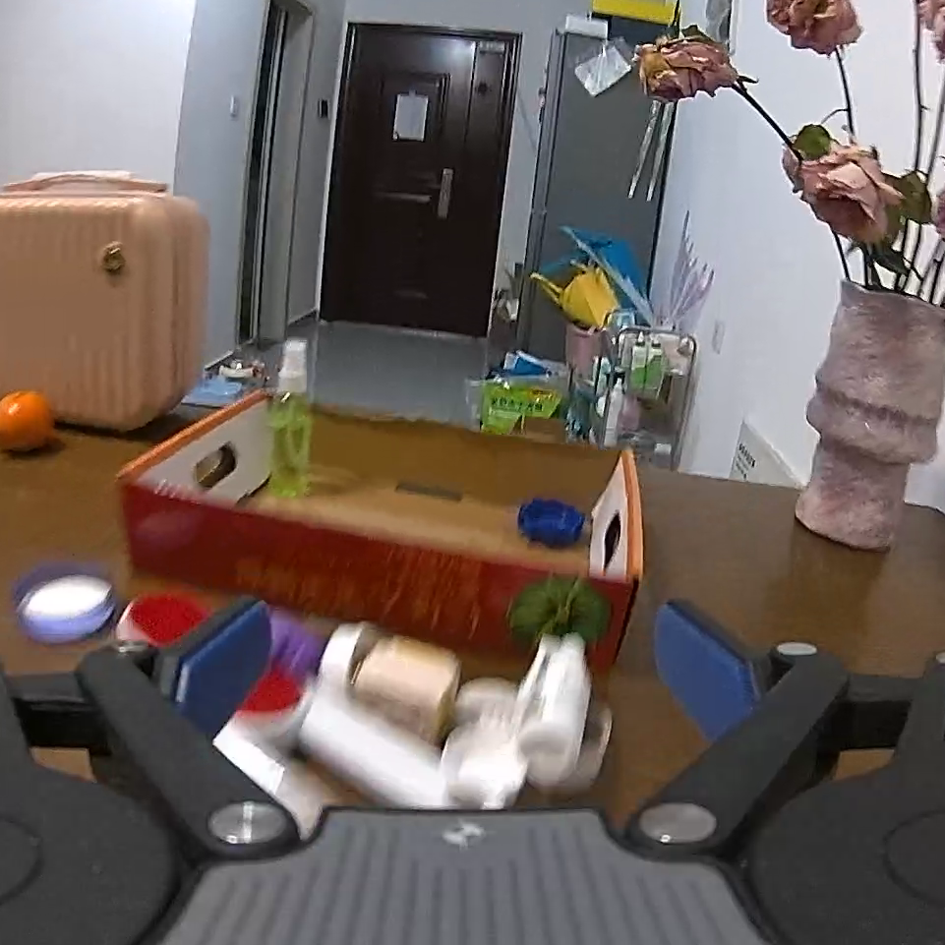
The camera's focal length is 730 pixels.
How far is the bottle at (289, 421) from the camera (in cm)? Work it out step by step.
Physical size ≈ 13.3 cm
Edges: (289, 497), (291, 339)
Apparent size = √((291 - 289)² + (497 - 339)²) = 158 px
Distance = focal length × physical size / apparent size = 730 × 13.3 / 158 = 61.4 cm
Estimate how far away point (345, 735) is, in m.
0.316
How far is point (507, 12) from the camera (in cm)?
433.2
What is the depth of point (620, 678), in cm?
41.8
